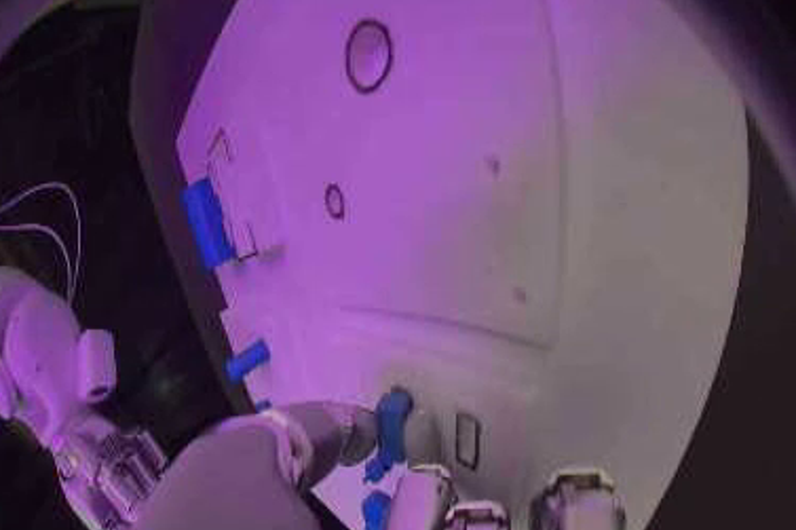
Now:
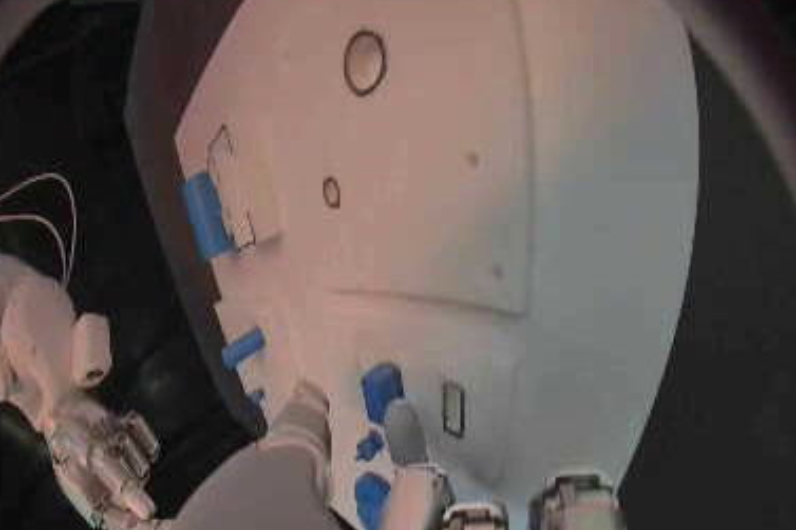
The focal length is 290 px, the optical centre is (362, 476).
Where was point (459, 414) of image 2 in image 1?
[473, 446]
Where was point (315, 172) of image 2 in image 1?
[317, 178]
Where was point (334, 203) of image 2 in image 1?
[338, 213]
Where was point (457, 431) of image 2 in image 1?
[470, 463]
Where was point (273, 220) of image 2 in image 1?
[274, 229]
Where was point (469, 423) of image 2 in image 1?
[484, 457]
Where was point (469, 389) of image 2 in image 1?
[486, 422]
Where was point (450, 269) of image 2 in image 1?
[467, 290]
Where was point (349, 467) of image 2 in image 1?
[357, 488]
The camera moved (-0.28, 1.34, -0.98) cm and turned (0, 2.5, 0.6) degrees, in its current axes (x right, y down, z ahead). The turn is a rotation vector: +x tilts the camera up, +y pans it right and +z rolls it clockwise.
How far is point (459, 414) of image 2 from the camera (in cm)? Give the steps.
In image 1: (473, 446)
Lens distortion: too large to triangulate
Depth by eye ≈ 13.8 cm
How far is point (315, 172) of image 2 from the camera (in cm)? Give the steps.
In image 1: (317, 178)
Lens distortion: too large to triangulate
Depth by eye ≈ 11.5 cm
